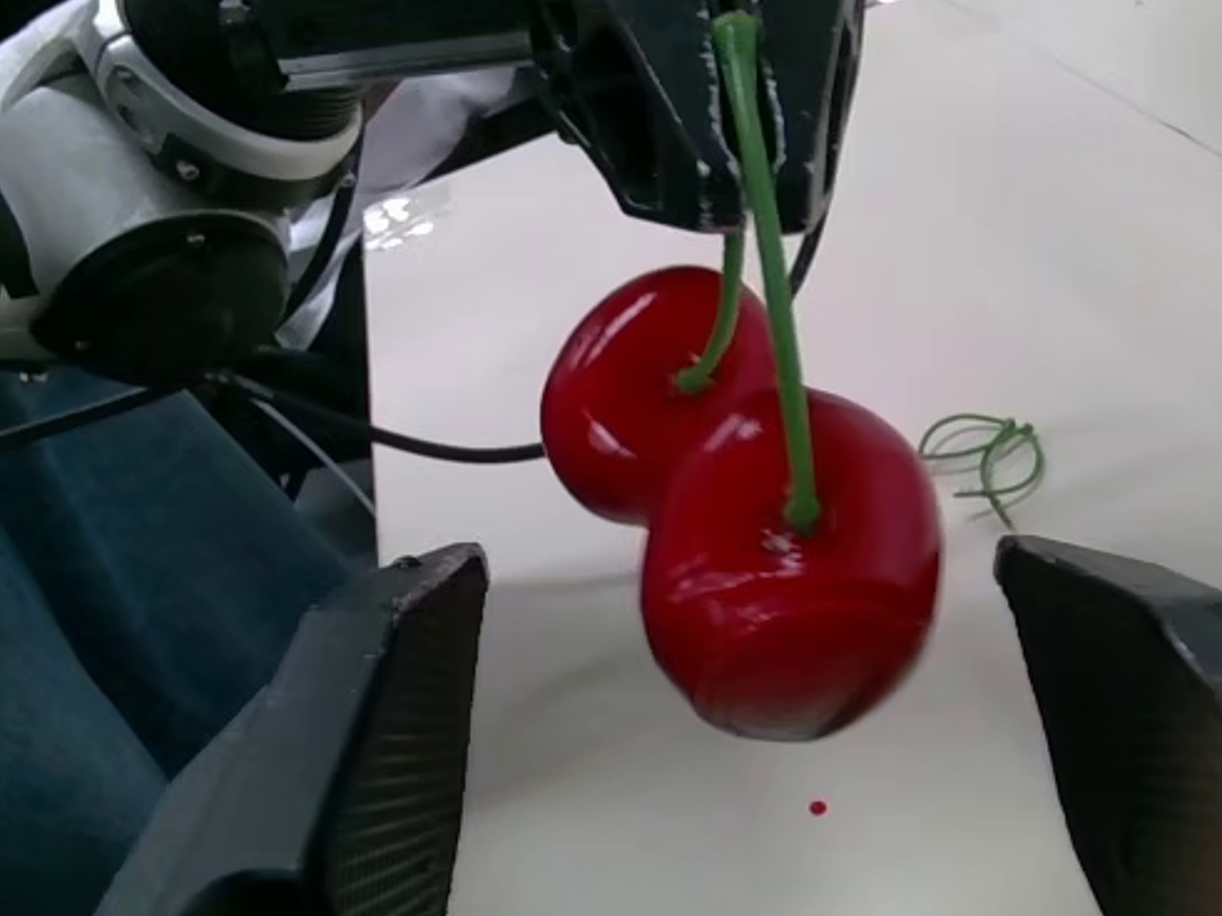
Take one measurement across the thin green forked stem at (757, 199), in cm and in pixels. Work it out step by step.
Real size ≈ 4.2 cm
Opposite edges: (733, 13), (802, 531)
Apparent size = sqrt((802 - 733)^2 + (531 - 13)^2) = 523 px
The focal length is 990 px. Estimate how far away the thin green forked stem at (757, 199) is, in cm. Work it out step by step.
Depth = focal length * real size / apparent size = 990 * 4.2 / 523 = 8.0 cm
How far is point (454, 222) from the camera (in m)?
0.585
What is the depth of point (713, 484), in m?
0.088
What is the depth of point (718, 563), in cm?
8.5
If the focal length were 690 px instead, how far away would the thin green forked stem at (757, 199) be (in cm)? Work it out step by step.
Depth = focal length * real size / apparent size = 690 * 4.2 / 523 = 5.5 cm
